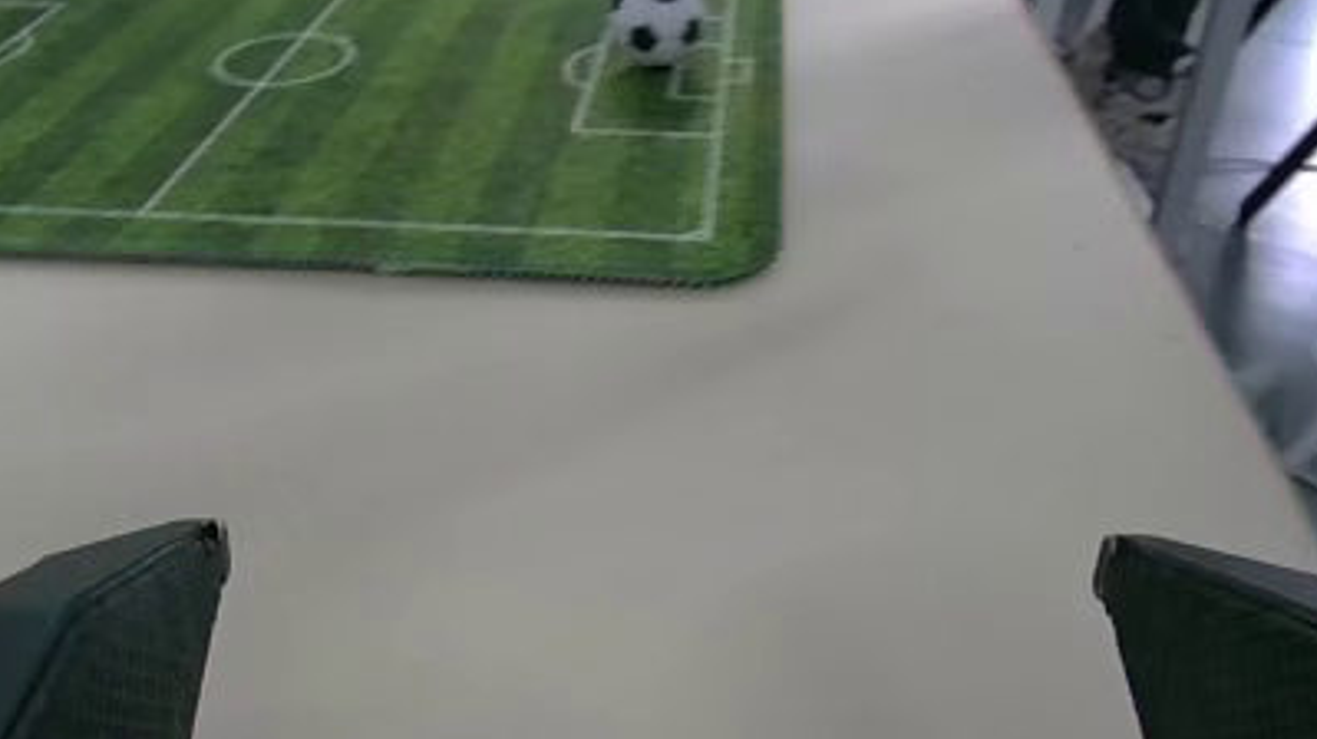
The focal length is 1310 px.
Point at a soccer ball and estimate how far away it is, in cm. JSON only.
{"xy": [655, 18], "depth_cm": 27.7}
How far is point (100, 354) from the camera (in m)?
0.204
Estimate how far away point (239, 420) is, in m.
0.189
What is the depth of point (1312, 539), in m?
0.162
